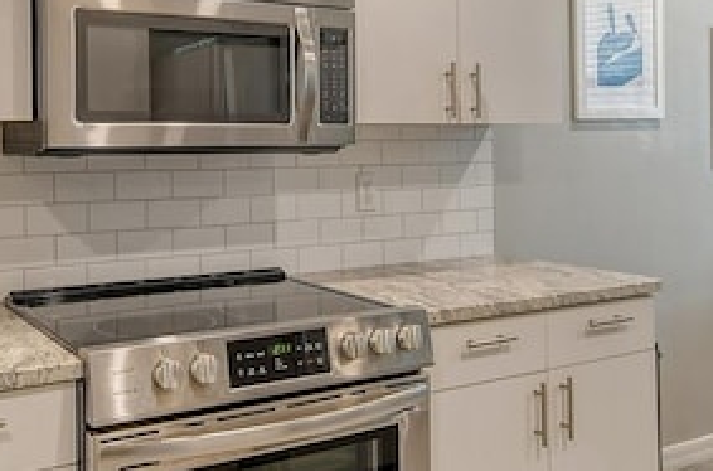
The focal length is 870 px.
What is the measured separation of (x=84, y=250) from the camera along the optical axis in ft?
7.87

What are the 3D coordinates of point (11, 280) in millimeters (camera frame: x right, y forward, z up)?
(-923, 2292, -119)

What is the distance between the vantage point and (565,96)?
3484 mm

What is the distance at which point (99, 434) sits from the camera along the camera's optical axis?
1726 mm

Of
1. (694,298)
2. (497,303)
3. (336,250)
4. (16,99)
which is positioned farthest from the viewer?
(694,298)

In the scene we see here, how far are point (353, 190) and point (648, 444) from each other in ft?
3.87

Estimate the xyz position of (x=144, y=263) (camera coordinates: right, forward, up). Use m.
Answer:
(-0.61, 2.51, -0.08)

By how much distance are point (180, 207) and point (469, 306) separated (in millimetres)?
889

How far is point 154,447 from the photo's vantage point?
5.80 feet

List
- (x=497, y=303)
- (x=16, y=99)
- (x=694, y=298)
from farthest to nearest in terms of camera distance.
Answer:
(x=694, y=298)
(x=497, y=303)
(x=16, y=99)

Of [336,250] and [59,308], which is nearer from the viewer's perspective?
[59,308]

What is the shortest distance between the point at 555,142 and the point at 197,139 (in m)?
1.77

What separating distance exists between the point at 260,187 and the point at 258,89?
53 centimetres

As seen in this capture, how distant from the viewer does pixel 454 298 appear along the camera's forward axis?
2.39m

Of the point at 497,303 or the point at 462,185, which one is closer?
the point at 497,303

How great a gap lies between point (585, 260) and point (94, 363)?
2.37m

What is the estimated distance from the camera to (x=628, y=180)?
12.2 feet

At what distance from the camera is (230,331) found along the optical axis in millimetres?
1880

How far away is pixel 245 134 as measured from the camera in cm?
222

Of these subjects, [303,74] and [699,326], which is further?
[699,326]

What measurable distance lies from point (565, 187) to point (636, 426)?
3.59ft

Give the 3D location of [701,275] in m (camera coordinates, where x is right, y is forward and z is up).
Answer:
(1.52, 4.02, -0.17)

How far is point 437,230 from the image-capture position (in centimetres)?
312
